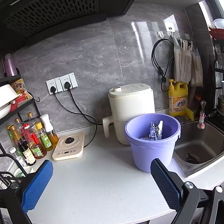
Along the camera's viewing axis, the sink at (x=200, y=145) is 64.0 cm out.
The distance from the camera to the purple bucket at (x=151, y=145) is 32.5 cm.
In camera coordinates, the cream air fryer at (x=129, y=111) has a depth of 51.6 cm.
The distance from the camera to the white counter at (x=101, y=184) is 40.1 cm.
